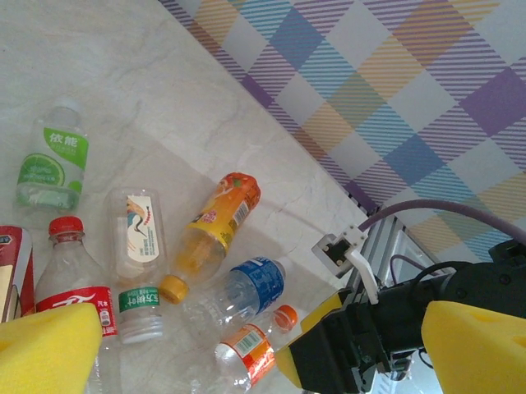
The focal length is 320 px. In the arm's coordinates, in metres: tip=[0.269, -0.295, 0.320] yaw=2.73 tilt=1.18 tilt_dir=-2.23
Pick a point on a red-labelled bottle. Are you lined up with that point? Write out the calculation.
Red-labelled bottle: at (73, 287)
Going straight down, the gripper lands: below the picture
Error right in the picture ≈ -0.048 m
Error up in the picture ≈ 0.082 m
Picture right, in the arm's axes = (cos(yaw), sin(yaw)) = (cos(2.73), sin(2.73)) = (-0.916, 0.400)
Picture up, in the arm's axes = (-sin(yaw), cos(yaw)) = (-0.400, -0.916)
Move = error right * picture right + error up * picture up = -0.048 * (-0.916, 0.400) + 0.082 * (-0.400, -0.916) = (0.011, -0.094) m
New position = tip + move = (0.269, -0.295) + (0.011, -0.094) = (0.280, -0.389) m
Distance to move = sqrt(0.011^2 + (-0.094)^2) = 0.095 m
Lined up (within 0.02 m)? 0.095 >= 0.02, so no
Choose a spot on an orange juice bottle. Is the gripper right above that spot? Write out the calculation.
Orange juice bottle: at (214, 222)
Going straight down, the gripper lands: below the picture
Error right in the picture ≈ 0.079 m
Error up in the picture ≈ 0.192 m
Picture right, in the arm's axes = (cos(yaw), sin(yaw)) = (cos(2.73), sin(2.73)) = (-0.916, 0.400)
Picture up, in the arm's axes = (-sin(yaw), cos(yaw)) = (-0.400, -0.916)
Move = error right * picture right + error up * picture up = 0.079 * (-0.916, 0.400) + 0.192 * (-0.400, -0.916) = (-0.149, -0.144) m
New position = tip + move = (0.269, -0.295) + (-0.149, -0.144) = (0.120, -0.439) m
Distance to move = sqrt((-0.149)^2 + (-0.144)^2) = 0.207 m
Lined up (within 0.02 m)? 0.207 >= 0.02, so no
